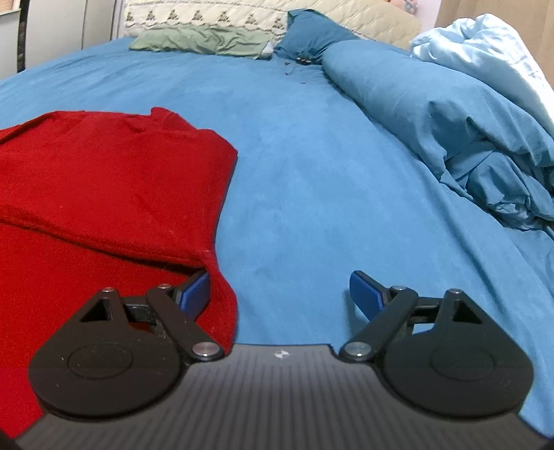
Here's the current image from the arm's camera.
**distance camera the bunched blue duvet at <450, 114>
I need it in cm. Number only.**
28.6

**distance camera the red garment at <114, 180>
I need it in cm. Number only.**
16.5

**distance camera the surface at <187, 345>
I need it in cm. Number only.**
6.0

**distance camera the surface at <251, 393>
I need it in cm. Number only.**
4.5

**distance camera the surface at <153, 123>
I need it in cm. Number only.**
23.6

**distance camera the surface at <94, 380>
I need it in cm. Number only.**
3.8

